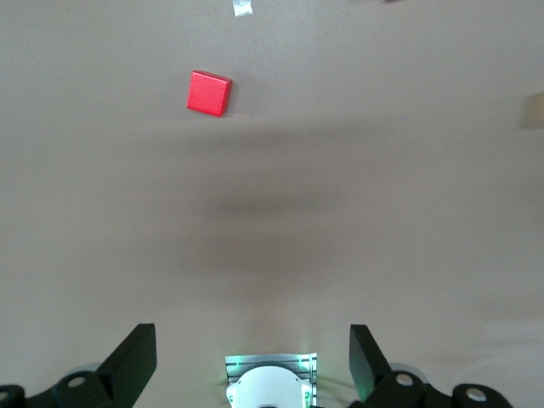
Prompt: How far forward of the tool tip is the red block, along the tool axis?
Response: About 11.6 inches, forward only.

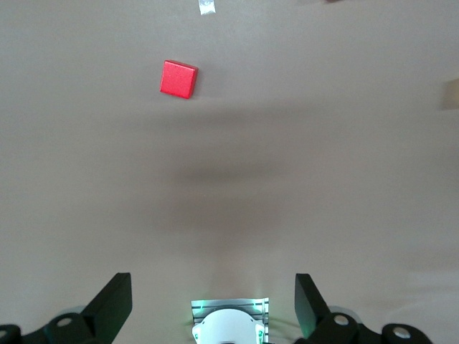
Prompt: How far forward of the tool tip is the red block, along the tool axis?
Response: About 11.5 inches, forward only.

